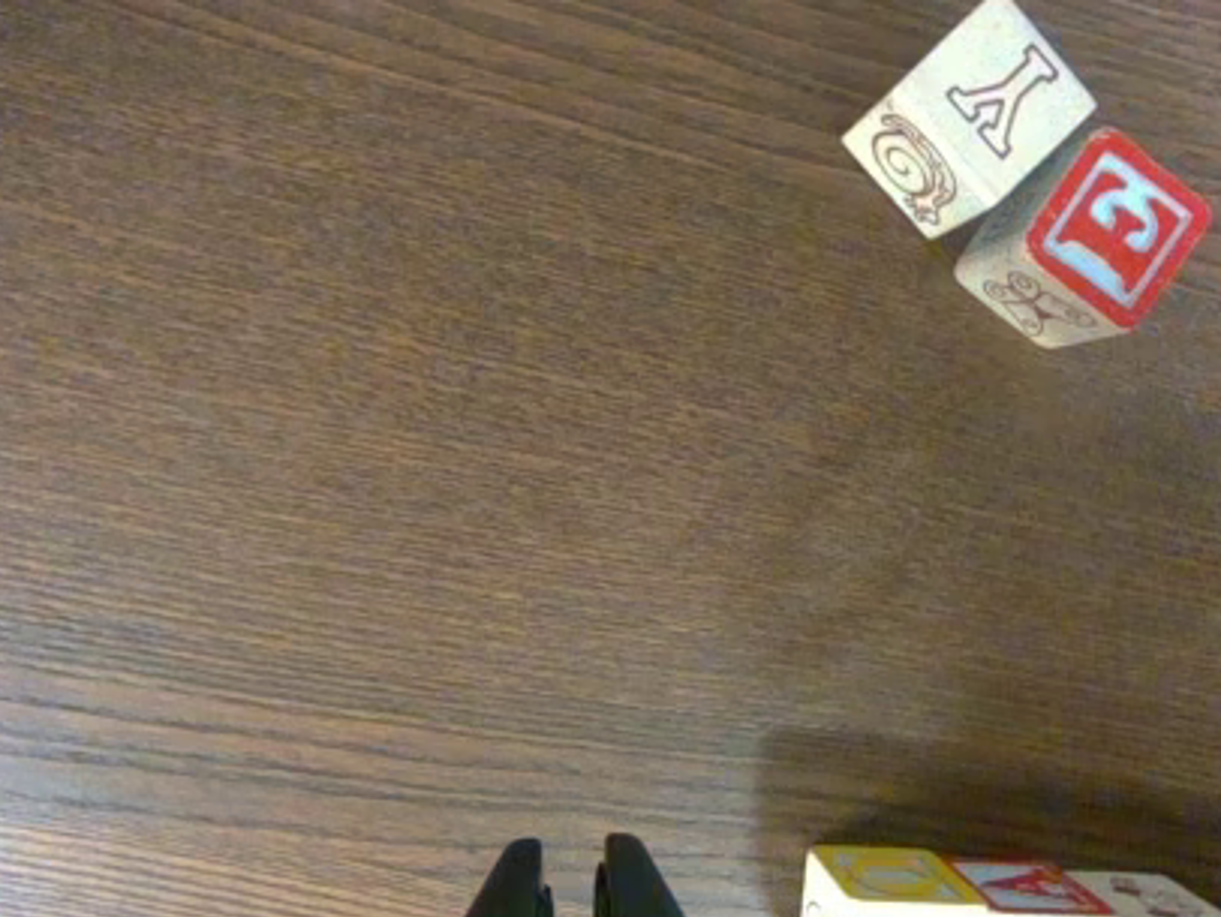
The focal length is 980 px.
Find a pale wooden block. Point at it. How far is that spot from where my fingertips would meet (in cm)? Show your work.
Where the fingertips would meet: pixel (574, 888), depth ≈ 9.5 cm
Pale wooden block: pixel (978, 115), depth ≈ 18.8 cm
Forward = object depth - fingertip depth = 18.8 - 9.5 = 9.3 cm
Right of the fingertips ≈ 7.7 cm
Down from the fingertips ≈ -11.7 cm
Total distance = √(forward² + right² + down²) = √(9.3² + 7.7² + (-11.7)²) = 16.8 cm
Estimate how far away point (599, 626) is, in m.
0.22
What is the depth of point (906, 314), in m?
0.22
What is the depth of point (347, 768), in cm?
22.0
